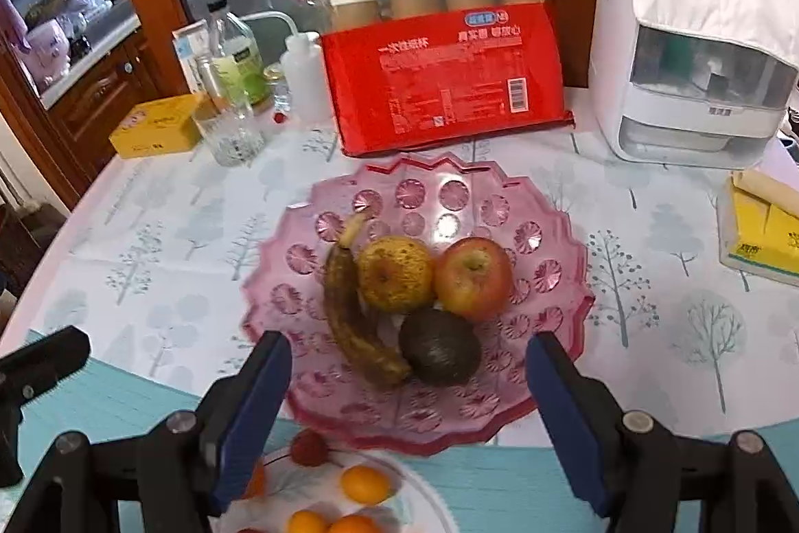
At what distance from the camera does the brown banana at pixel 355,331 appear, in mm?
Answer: About 320 millimeters
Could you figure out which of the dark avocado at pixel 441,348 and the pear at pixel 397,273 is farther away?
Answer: The pear
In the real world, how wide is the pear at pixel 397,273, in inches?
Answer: About 2.5 inches
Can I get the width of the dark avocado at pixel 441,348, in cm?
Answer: About 5.7 centimeters
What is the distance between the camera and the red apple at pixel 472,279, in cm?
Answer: About 31.1 centimeters
